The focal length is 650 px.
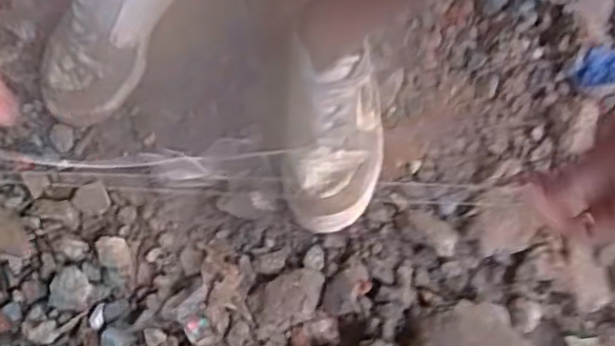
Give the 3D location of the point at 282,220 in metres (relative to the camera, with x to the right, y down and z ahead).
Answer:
(-0.026, 0.052, 0.721)

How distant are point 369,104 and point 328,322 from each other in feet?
0.775

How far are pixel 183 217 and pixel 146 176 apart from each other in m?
0.070

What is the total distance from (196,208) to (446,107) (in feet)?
1.000

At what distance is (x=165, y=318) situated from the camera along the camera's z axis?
67.7cm

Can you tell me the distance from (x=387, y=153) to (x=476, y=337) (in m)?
0.223

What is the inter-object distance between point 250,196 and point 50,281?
0.219 meters

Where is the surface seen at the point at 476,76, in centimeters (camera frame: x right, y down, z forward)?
(20.0, -11.4, 76.1)

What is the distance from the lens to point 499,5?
0.811 metres

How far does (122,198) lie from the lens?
73.9cm

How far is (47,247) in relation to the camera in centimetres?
70.9

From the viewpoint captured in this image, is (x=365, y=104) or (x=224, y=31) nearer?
(x=365, y=104)

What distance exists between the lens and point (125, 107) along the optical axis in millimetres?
774

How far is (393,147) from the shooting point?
0.737 m

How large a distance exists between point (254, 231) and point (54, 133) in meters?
0.256

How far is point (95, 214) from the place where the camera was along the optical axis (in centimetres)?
73.3

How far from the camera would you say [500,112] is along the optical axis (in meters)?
0.744

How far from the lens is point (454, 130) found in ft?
2.464

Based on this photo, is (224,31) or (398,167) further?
(224,31)

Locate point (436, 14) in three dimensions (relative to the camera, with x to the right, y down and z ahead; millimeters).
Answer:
(163, -198, 815)
